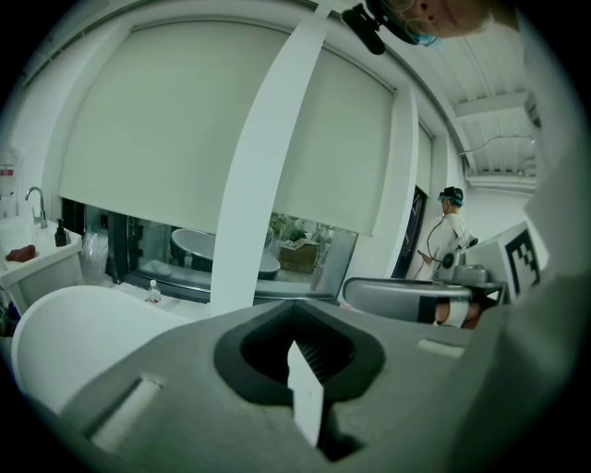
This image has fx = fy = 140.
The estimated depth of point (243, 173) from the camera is 51 centimeters.
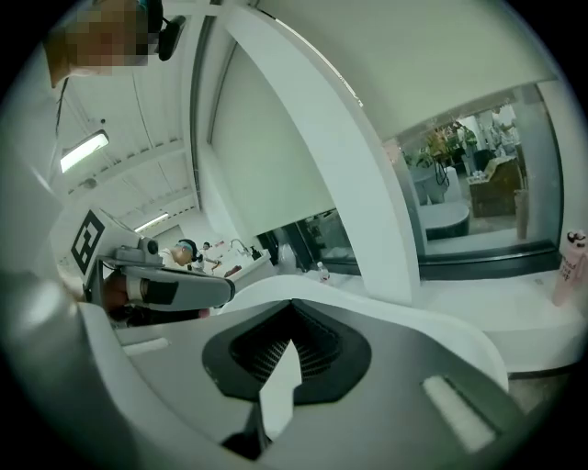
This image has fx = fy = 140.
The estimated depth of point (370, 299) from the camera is 55 centimeters.
